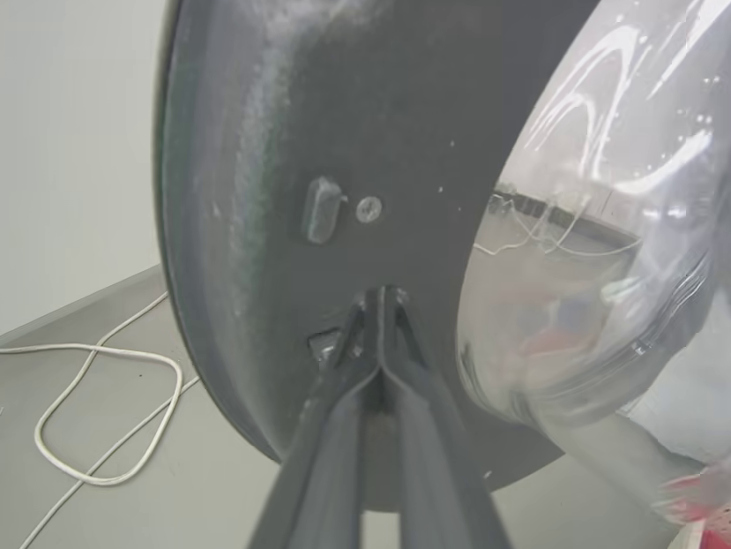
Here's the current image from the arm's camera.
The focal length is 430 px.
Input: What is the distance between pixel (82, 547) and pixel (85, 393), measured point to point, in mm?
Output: 255 mm
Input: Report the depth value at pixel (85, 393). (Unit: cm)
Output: 72 cm
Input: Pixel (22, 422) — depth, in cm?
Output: 67 cm
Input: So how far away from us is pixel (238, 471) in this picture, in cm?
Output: 62 cm
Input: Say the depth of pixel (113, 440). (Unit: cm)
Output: 65 cm
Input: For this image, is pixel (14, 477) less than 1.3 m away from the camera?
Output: yes
